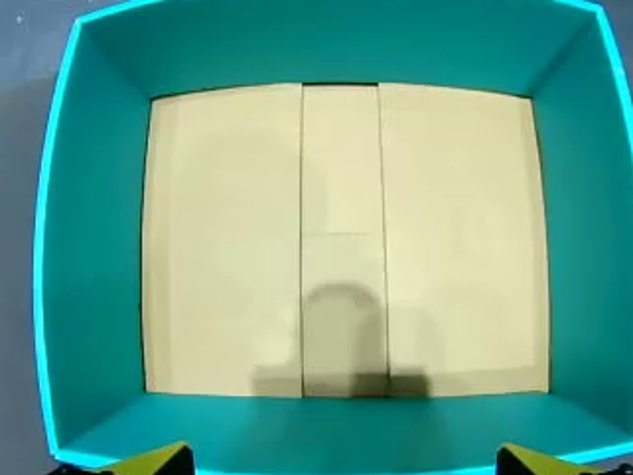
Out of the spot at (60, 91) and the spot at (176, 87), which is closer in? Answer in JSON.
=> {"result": "spot at (60, 91)"}
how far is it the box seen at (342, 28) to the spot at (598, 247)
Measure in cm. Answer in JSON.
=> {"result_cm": 23.9}
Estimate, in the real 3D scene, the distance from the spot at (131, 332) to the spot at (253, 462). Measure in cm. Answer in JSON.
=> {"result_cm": 17.5}
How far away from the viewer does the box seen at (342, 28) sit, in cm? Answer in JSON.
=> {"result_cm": 27.9}
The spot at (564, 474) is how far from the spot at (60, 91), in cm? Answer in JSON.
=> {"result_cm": 31.7}
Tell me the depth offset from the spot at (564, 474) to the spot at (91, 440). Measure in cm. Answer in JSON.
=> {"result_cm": 14.8}
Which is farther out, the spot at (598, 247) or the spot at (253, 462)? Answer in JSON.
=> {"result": "spot at (598, 247)"}
